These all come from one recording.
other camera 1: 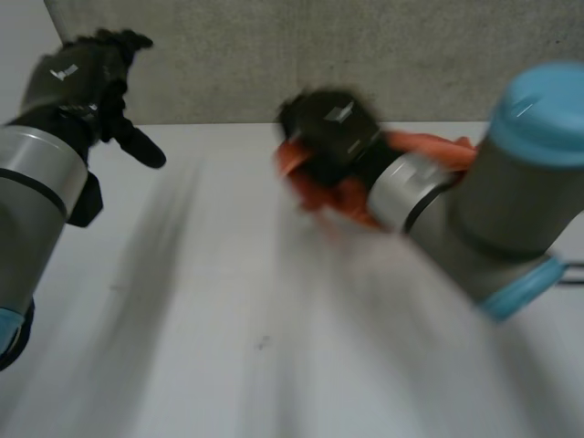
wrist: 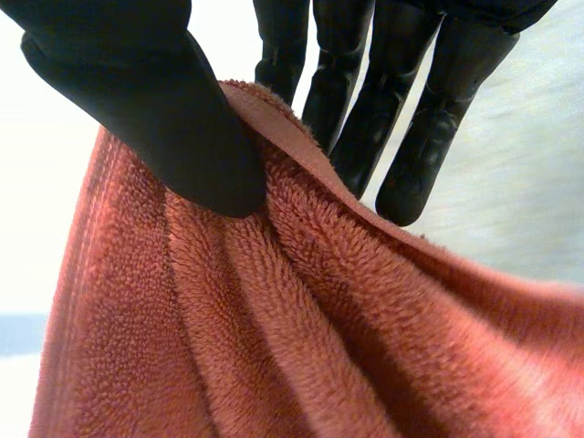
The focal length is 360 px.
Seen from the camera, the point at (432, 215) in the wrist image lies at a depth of sixty-four centimetres.
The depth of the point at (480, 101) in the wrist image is sixty-three centimetres.
